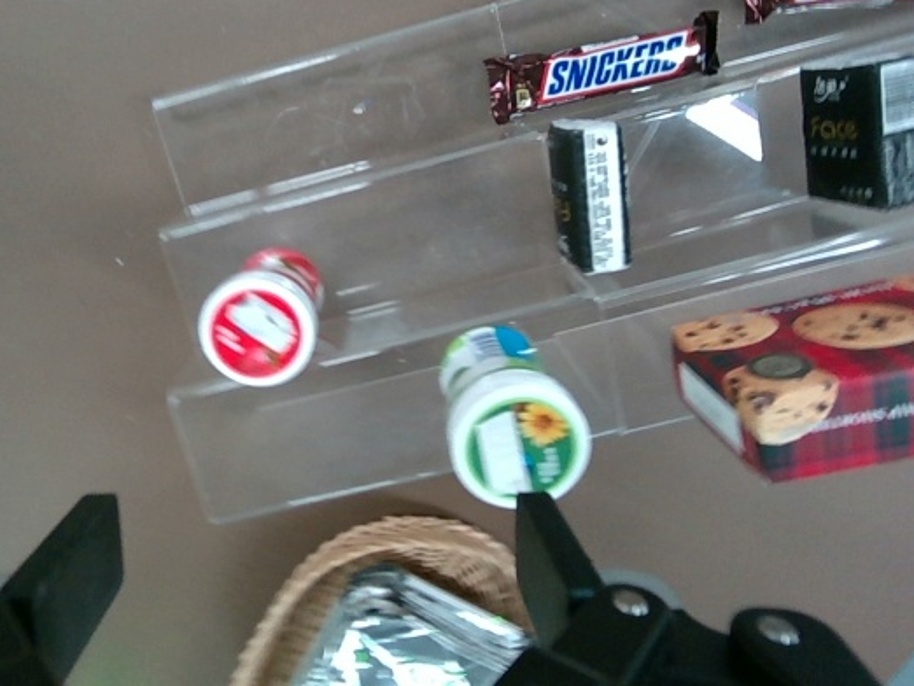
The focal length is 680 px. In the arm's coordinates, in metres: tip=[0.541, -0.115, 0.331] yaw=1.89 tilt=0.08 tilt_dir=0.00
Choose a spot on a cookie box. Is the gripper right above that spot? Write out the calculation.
Cookie box: pixel (811, 371)
Going straight down, the gripper lands at: (363, 244)
Offset right in the picture ≈ 0.185 m
Offset up in the picture ≈ -0.016 m
Picture right, in the arm's axes = (cos(yaw), sin(yaw)) = (cos(1.89), sin(1.89)) = (-0.314, 0.949)
Picture up, in the arm's axes = (-sin(yaw), cos(yaw)) = (-0.949, -0.314)
Move = offset right · picture right + offset up · picture up = 0.185 · (-0.314, 0.949) + (-0.016) · (-0.949, -0.314) = (-0.043, 0.181) m
Target = tip + move = (0.541, -0.115) + (-0.043, 0.181) = (0.498, 0.066) m
Length of the move = √((-0.043)² + 0.181²) = 0.186 m
Lined up (within 0.02 m)? 0.186 ≥ 0.02, so no
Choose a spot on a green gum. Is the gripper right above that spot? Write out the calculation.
Green gum: pixel (517, 433)
Going straight down, the gripper lands at: (363, 244)
Offset right in the picture ≈ 0.066 m
Offset up in the picture ≈ -0.036 m
Picture right, in the arm's axes = (cos(yaw), sin(yaw)) = (cos(1.89), sin(1.89)) = (-0.314, 0.949)
Picture up, in the arm's axes = (-sin(yaw), cos(yaw)) = (-0.949, -0.314)
Move = offset right · picture right + offset up · picture up = 0.066 · (-0.314, 0.949) + (-0.036) · (-0.949, -0.314) = (0.013, 0.074) m
Target = tip + move = (0.541, -0.115) + (0.013, 0.074) = (0.554, -0.041) m
Length of the move = √(0.013² + 0.074²) = 0.075 m
Lined up (within 0.02 m)? 0.075 ≥ 0.02, so no
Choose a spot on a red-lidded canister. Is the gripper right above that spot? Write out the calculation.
Red-lidded canister: pixel (258, 324)
Going straight down, the gripper lands at: (363, 244)
Offset right in the picture ≈ -0.046 m
Offset up in the picture ≈ -0.008 m
Picture right, in the arm's axes = (cos(yaw), sin(yaw)) = (cos(1.89), sin(1.89)) = (-0.314, 0.949)
Picture up, in the arm's axes = (-sin(yaw), cos(yaw)) = (-0.949, -0.314)
Move = offset right · picture right + offset up · picture up = -0.046 · (-0.314, 0.949) + (-0.008) · (-0.949, -0.314) = (0.022, -0.041) m
Target = tip + move = (0.541, -0.115) + (0.022, -0.041) = (0.563, -0.156) m
Length of the move = √(0.022² + (-0.041)²) = 0.047 m
Lined up (within 0.02 m)? 0.047 ≥ 0.02, so no
